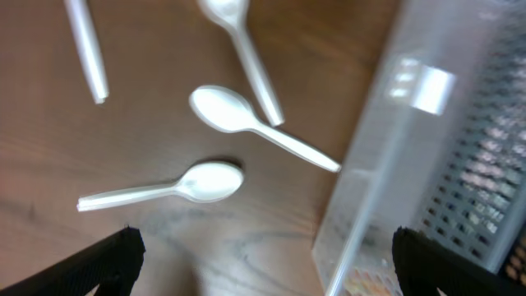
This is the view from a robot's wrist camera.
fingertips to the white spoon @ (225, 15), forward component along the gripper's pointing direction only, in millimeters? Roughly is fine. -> 212 mm
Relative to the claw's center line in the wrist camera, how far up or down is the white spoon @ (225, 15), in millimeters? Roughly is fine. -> up: 75 mm
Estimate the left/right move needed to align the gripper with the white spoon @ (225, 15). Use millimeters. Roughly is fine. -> left: 37 mm
